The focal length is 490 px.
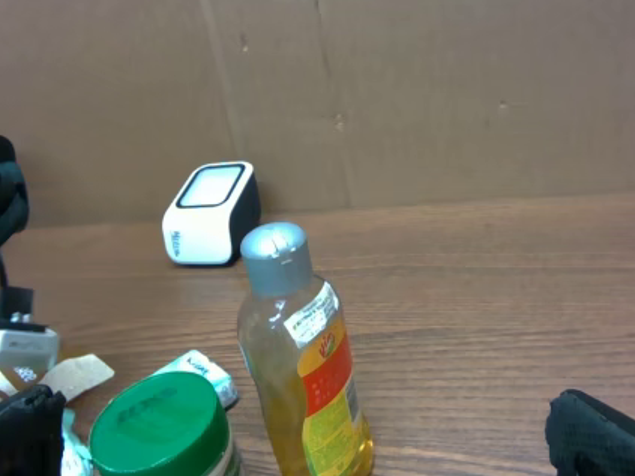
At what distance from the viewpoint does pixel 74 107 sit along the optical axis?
706 millimetres

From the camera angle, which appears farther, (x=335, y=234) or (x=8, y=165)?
(x=335, y=234)

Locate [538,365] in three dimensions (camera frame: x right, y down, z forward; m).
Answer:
(0.156, 0.090, 0.344)

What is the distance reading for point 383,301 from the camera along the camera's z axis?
1.470 ft

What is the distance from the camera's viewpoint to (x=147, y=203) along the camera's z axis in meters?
0.748

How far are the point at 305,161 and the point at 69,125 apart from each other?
37.0 centimetres

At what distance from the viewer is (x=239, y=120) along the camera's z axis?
64.2cm

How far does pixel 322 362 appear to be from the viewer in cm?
23.0

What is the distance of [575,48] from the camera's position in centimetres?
50.3

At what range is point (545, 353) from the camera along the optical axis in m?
0.352

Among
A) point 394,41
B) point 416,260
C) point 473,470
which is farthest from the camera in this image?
point 394,41

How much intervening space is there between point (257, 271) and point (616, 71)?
478 mm

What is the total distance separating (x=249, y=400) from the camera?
36.5 centimetres

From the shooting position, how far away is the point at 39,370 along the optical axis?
0.319 m

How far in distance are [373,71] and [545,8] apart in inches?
7.44

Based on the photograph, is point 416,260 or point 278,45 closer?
point 416,260

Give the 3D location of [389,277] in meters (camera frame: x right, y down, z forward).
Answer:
(0.071, 0.039, 0.484)

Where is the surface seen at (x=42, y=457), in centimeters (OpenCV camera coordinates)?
(-4.9, 3.9, 8.6)

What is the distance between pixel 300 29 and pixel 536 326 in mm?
413

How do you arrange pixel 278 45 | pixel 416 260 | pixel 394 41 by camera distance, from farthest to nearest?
pixel 278 45 > pixel 394 41 > pixel 416 260

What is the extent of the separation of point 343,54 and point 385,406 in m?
0.405

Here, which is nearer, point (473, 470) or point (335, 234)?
point (473, 470)

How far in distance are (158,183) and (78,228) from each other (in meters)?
0.167
